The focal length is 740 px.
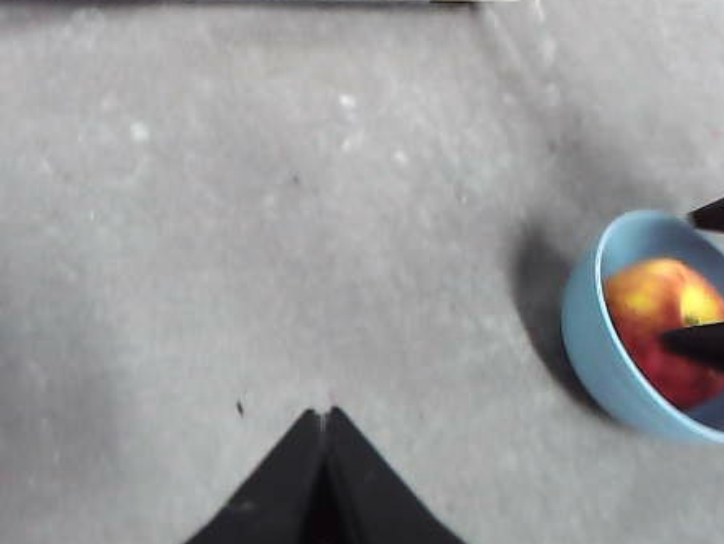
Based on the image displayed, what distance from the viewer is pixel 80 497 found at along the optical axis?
263mm

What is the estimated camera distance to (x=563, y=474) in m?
0.37

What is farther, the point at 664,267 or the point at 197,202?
the point at 664,267

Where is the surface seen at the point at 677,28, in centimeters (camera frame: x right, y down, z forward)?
(26.8, -20.8, 64.2)

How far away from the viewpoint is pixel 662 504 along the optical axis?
39.5 centimetres

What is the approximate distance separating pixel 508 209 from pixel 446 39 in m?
0.13

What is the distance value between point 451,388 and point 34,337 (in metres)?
0.19

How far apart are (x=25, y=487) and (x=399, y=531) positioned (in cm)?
21.8

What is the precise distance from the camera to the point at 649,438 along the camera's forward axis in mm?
411

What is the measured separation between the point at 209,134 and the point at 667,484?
0.30 meters

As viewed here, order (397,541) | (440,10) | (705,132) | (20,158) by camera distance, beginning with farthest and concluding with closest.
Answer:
(705,132) → (440,10) → (20,158) → (397,541)

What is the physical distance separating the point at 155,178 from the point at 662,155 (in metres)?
0.38

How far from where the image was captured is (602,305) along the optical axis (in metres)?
0.35

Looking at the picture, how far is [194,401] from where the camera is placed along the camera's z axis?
29.8cm

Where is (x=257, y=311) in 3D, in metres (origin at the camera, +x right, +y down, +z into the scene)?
(-0.047, 0.018, 0.330)

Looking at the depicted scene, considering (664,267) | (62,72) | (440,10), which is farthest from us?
(440,10)

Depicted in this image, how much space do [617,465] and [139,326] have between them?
0.25 metres

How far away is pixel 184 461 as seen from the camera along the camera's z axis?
28.7cm

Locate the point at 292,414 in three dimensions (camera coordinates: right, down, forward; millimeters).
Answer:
(-30, 61, 317)

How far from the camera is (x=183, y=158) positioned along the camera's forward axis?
0.35 m

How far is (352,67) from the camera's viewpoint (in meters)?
0.43

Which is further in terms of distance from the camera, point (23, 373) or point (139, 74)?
point (139, 74)

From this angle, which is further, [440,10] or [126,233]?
[440,10]
